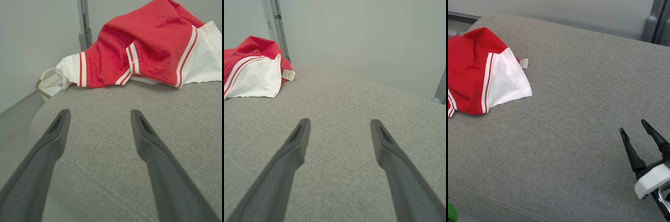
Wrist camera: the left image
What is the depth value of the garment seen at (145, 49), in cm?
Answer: 24.0 cm
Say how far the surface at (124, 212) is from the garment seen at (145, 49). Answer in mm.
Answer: 224 mm
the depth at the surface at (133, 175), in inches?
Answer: 6.9 in
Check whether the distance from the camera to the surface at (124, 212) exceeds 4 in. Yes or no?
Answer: yes
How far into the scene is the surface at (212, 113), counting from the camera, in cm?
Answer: 21.5 cm
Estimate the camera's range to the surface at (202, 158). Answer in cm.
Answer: 17.9 cm
